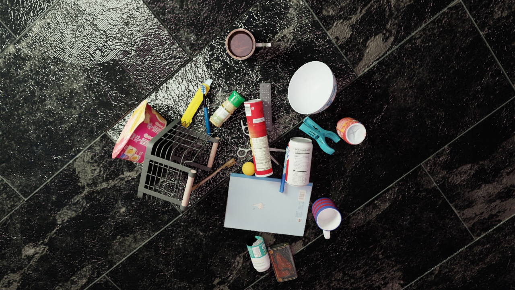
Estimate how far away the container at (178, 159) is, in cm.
97.5
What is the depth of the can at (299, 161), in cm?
106.9
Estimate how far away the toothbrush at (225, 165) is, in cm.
110.3
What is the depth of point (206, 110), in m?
1.042
